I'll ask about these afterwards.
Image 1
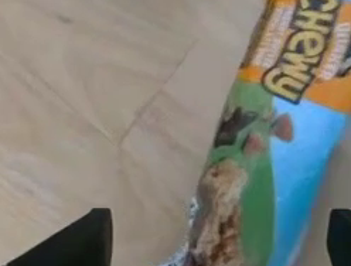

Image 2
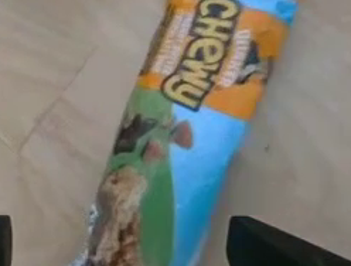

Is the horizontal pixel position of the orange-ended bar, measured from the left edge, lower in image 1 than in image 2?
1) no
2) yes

1

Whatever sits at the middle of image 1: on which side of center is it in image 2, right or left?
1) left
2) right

1

